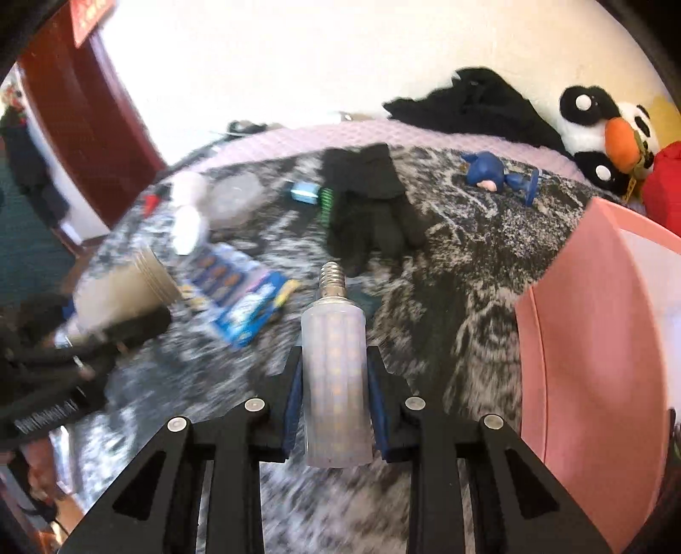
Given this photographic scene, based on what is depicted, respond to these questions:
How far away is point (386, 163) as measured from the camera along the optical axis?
30.2cm

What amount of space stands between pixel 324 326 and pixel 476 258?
0.19 m

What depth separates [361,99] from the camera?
0.48 metres

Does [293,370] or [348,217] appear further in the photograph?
[348,217]

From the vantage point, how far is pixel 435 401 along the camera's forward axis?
16.7cm

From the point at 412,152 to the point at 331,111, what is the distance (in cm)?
30.9

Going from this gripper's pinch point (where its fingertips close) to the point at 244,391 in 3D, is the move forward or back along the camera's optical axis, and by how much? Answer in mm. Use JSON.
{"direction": "forward", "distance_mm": 64}

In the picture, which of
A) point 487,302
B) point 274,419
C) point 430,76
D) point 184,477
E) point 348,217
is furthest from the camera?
point 430,76

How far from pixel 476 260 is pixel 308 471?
233 mm

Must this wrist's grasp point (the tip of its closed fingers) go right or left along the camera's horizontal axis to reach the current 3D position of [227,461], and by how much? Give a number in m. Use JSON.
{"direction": "left", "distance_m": 0.029}

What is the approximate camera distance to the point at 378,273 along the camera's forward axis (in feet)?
0.78

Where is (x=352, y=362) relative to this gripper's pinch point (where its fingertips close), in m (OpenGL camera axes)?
(0.006, 0.006, 0.025)

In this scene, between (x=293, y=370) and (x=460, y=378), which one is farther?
(x=460, y=378)

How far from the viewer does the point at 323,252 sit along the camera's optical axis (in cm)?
26.3

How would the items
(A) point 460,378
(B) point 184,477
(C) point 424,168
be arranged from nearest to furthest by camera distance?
1. (B) point 184,477
2. (A) point 460,378
3. (C) point 424,168

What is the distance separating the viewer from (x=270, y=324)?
226 mm

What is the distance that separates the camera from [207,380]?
204 mm

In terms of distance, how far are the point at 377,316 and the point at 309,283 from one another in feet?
0.24

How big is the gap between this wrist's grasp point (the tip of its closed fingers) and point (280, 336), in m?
0.10

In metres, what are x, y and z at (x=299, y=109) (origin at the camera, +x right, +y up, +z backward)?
(-0.086, 0.439, -0.533)

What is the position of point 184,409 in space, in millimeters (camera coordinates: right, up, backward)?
(-135, -110, -189)

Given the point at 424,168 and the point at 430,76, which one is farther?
the point at 430,76

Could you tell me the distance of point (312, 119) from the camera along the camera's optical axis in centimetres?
55.0

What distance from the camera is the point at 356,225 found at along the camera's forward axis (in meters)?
0.25

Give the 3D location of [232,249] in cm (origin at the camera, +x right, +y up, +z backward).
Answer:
(-12.1, 4.5, -29.1)

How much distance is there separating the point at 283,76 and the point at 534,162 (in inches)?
22.25

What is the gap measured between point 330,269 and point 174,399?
0.647 feet
